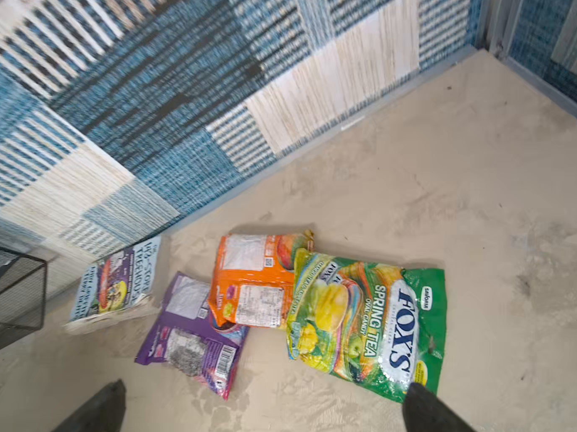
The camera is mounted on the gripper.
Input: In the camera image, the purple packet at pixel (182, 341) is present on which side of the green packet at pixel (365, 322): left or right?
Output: left
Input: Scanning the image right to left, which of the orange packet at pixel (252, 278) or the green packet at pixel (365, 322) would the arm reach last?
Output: the orange packet
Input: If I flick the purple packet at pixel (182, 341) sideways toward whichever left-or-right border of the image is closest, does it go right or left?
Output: left
